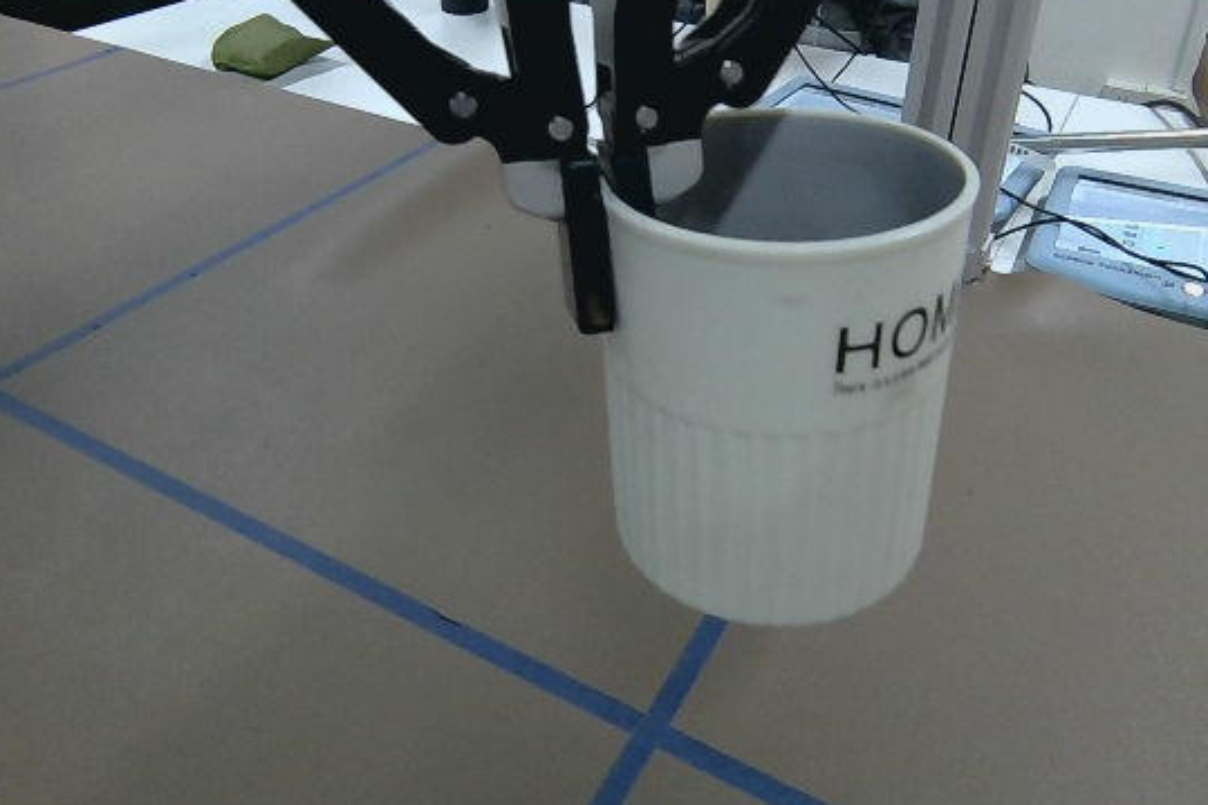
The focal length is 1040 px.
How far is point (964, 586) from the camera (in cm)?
43.8
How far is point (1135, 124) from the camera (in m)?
1.179
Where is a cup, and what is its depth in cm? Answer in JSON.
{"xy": [776, 350], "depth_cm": 20.3}
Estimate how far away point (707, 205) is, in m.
0.253
